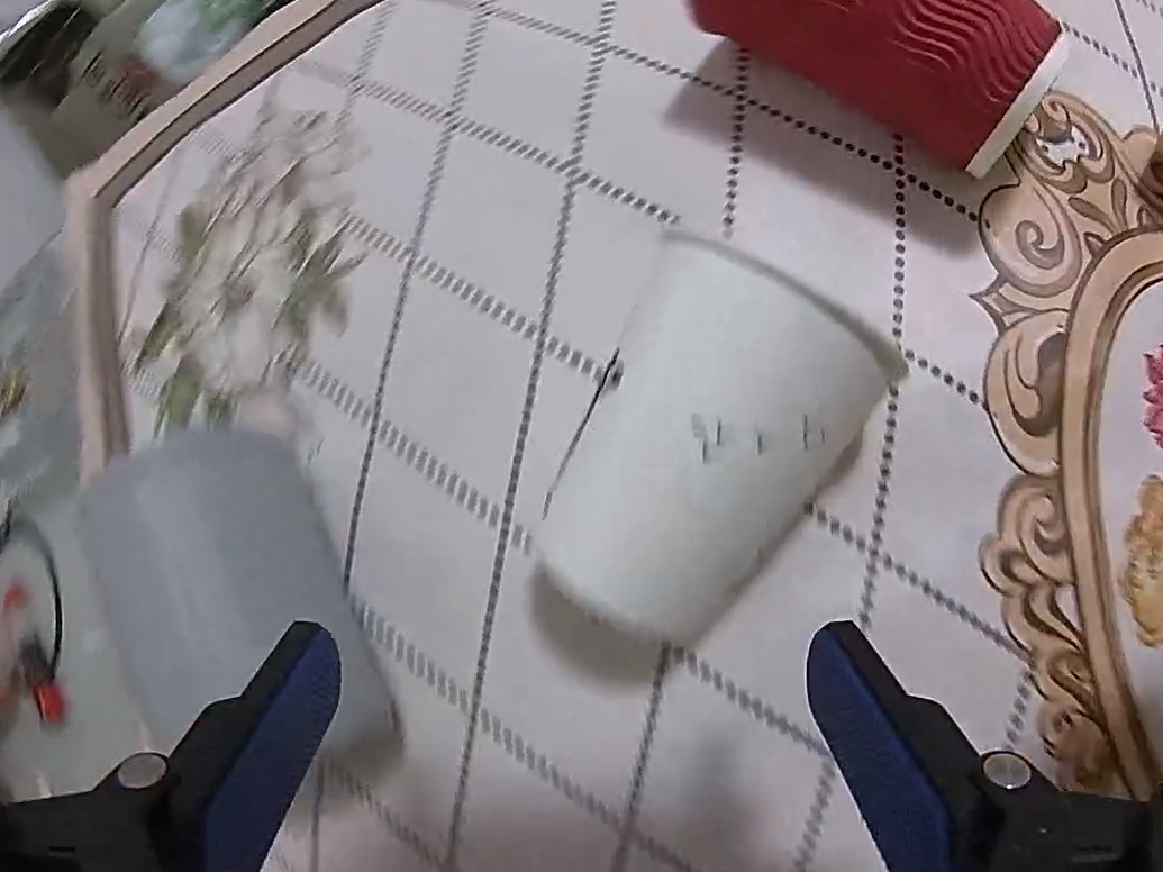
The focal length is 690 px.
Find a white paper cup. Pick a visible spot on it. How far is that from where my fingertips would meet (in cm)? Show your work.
Where the fingertips would meet: at (569, 619), depth ≈ 13.1 cm
White paper cup: at (706, 453), depth ≈ 14.9 cm
Ahead = object depth - fingertip depth = 14.9 - 13.1 = 1.8 cm
Right of the fingertips ≈ 3.0 cm
Down from the fingertips ≈ -3.2 cm
Distance = √(ahead² + right² + down²) = √(1.8² + 3.0² + (-3.2)²) = 4.7 cm
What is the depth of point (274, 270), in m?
0.27
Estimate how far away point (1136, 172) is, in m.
0.18
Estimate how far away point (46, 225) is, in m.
0.59
